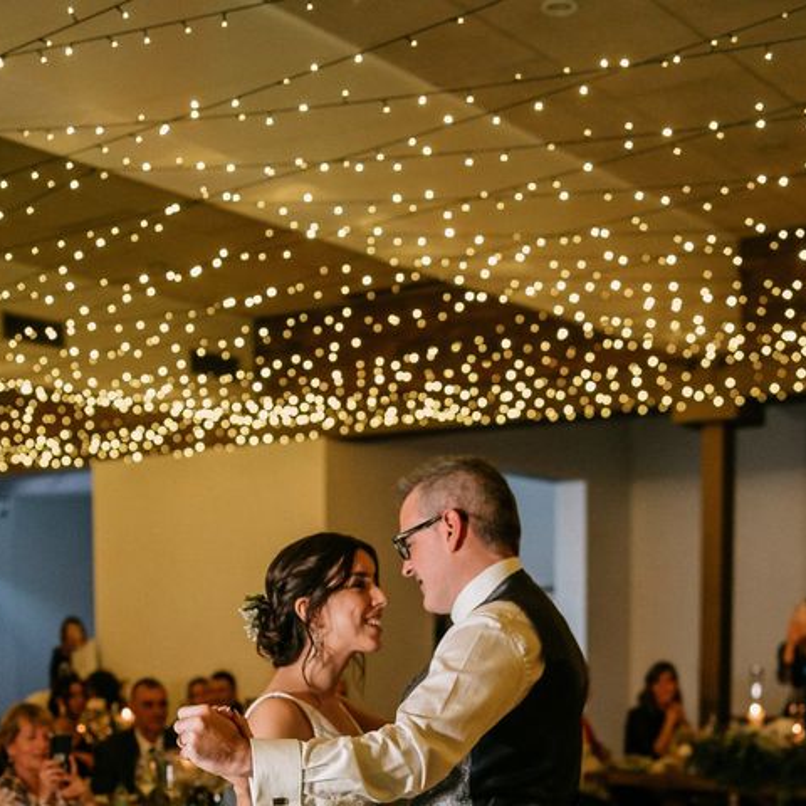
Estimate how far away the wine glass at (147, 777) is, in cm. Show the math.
Opposite edges: (145, 754), (149, 800)
Physical span ≈ 14.8 cm
Span in the image = √((149 - 145)² + (800 - 754)²) = 46 px
Focal length ≈ 1570 px
Depth = focal length × physical span / span in the image = 1570 × 14.8 / 46 = 505.1 cm
